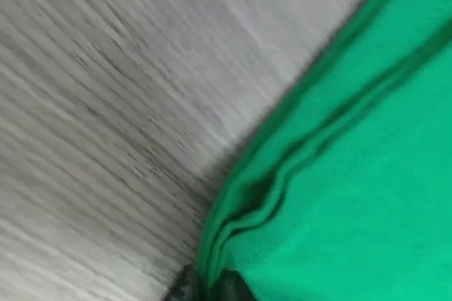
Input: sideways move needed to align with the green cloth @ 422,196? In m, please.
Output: Right: 0.072 metres.
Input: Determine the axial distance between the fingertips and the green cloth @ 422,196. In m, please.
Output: 0.029 metres.
